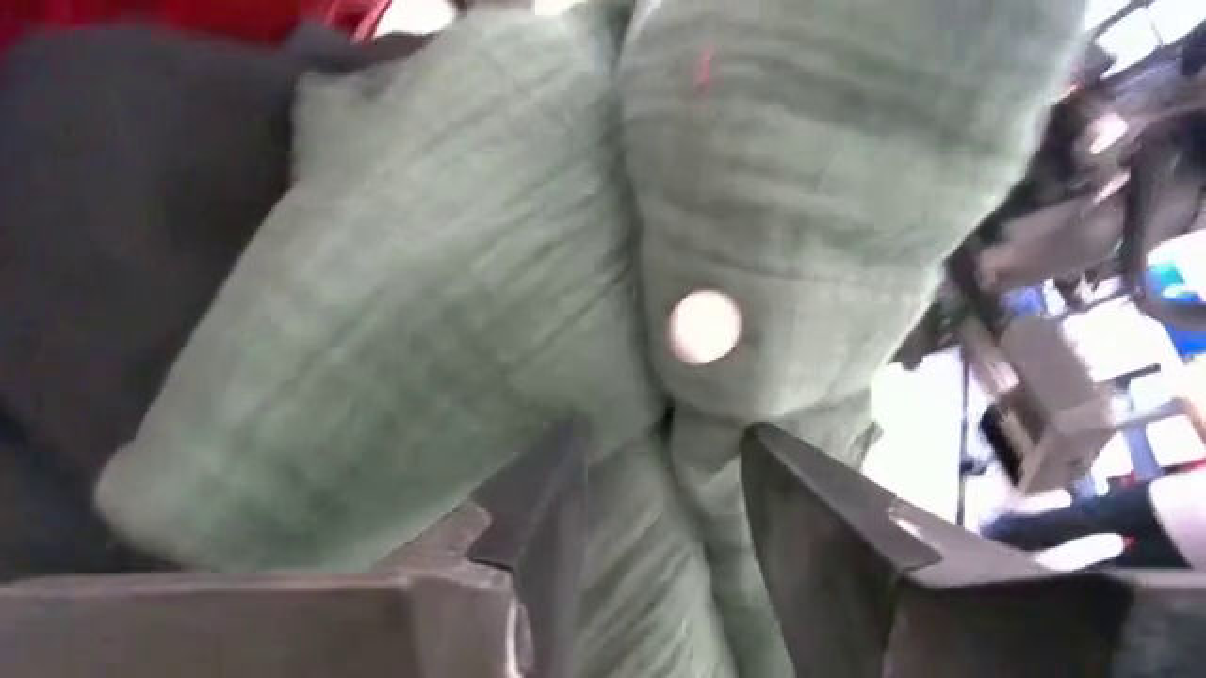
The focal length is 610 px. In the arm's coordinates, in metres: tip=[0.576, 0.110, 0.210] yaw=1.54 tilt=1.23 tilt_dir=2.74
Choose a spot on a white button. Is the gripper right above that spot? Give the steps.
White button: pixel (703, 324)
Going straight down, the gripper lands at: (623, 473)
Error right in the picture ~ -0.007 m (as if seen from straight overhead; perspective puts the point's pixel right of the landing spot)
Error up in the picture ~ 0.015 m
Picture right, in the arm's axes = (cos(yaw), sin(yaw)) = (cos(1.54), sin(1.54)) = (0.031, 1.000)
Picture up, in the arm's axes = (-sin(yaw), cos(yaw)) = (-1.000, 0.031)
Move = error right * picture right + error up * picture up = -0.007 * (0.031, 1.000) + 0.015 * (-1.000, 0.031) = (-0.015, -0.007) m
New position = tip + move = (0.576, 0.110) + (-0.015, -0.007) = (0.561, 0.103) m
Length of the move = sqrt((-0.015)**2 + (-0.007)**2) = 0.017 m
Lined up (within 0.02 m)? 0.017 < 0.02, so yes
